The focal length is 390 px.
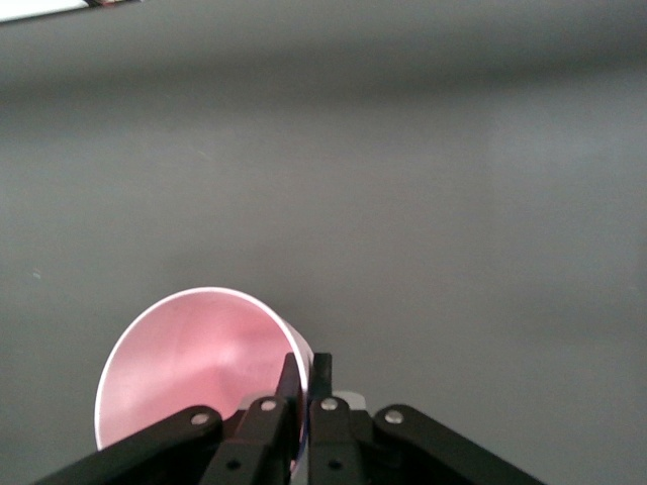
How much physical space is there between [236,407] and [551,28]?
628 mm

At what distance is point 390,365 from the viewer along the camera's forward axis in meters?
0.643

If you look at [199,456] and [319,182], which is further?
[319,182]

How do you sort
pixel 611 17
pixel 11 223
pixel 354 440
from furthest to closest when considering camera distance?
pixel 11 223, pixel 611 17, pixel 354 440

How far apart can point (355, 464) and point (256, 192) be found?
0.572 metres

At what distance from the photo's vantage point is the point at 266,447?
97 mm

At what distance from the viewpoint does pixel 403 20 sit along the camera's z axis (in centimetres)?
56.4

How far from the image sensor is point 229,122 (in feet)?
2.032

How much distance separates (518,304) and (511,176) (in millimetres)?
197

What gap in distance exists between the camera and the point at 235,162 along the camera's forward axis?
62.8 cm

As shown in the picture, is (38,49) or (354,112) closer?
(354,112)

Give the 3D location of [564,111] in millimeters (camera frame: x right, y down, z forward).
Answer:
(341, -189, 554)

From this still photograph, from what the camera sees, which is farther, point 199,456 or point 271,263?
point 271,263

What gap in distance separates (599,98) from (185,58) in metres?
0.618

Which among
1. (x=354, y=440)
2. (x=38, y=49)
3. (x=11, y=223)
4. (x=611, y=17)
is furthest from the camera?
(x=11, y=223)

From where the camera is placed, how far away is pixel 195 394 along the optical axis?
0.191 m

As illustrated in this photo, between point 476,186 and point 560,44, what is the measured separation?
0.222 metres

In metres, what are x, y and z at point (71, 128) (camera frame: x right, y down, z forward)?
(-0.431, -0.195, 0.655)

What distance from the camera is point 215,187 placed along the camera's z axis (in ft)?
2.093

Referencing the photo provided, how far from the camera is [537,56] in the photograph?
1.799 feet

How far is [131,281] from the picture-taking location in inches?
26.91

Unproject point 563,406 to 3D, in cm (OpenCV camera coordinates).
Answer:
(37.7, 25.9, 61.6)

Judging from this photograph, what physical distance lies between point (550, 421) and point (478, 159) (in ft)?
1.428
